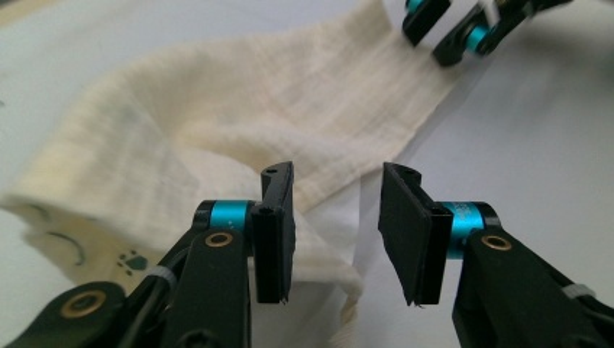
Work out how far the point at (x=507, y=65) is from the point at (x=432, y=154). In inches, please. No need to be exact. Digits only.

5

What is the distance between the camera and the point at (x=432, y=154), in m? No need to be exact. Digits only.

0.20

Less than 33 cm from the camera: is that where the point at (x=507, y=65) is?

yep

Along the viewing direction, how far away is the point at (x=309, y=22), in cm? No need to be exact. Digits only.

29

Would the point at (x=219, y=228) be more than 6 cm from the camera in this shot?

yep

